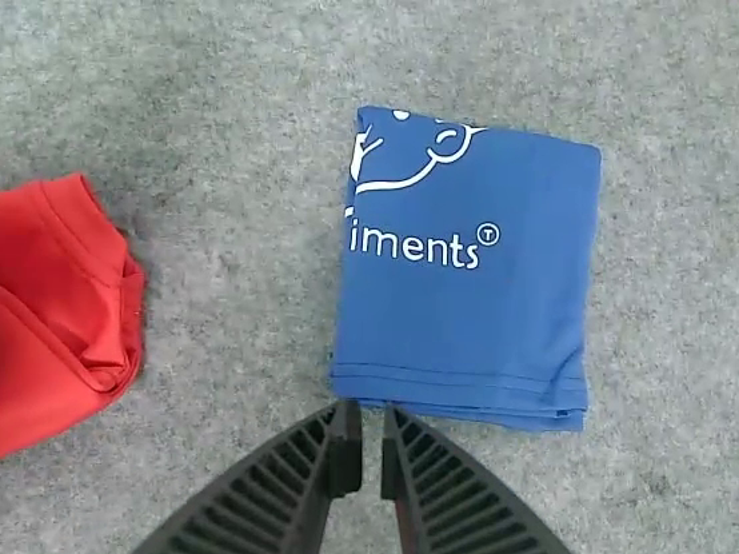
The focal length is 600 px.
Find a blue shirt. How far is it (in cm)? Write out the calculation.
Position in the image: (471, 220)
Edge pixels: (456, 415), (481, 128)
Size in the image = sqrt((481 - 456)^2 + (415 - 128)^2) = 288 px
Real size ≈ 16.2 cm
Distance from the camera = focal length * real size / size in the image = 600 * 16.2 / 288 = 33.8 cm
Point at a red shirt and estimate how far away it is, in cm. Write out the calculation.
Position in the image: (52, 277)
Edge pixels: (53, 180), (53, 434)
Size in the image = 434 - 180 = 254 px
Real size ≈ 12.0 cm
Distance from the camera = focal length * real size / size in the image = 600 * 12.0 / 254 = 28.3 cm
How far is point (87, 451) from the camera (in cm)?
29.4
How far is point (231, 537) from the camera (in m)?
0.089
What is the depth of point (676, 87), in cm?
40.5
